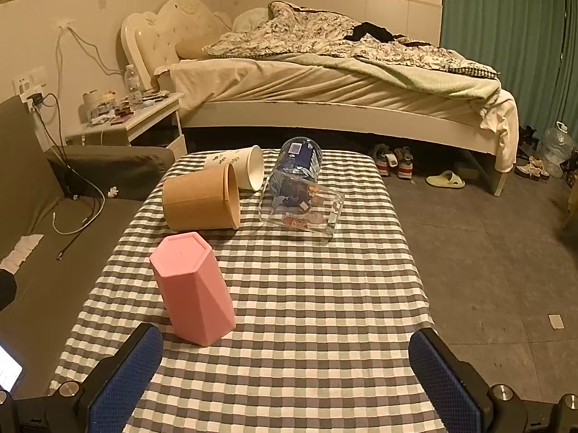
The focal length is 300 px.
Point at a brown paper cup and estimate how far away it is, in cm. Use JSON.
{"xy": [197, 200], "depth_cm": 33.8}
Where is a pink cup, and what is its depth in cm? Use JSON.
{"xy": [187, 274], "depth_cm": 21.1}
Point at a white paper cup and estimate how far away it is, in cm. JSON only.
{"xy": [245, 161], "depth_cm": 41.8}
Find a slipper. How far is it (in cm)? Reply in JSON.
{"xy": [445, 180], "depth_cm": 143.9}
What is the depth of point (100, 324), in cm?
27.4
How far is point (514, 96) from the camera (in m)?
2.14
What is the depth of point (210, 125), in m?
1.44
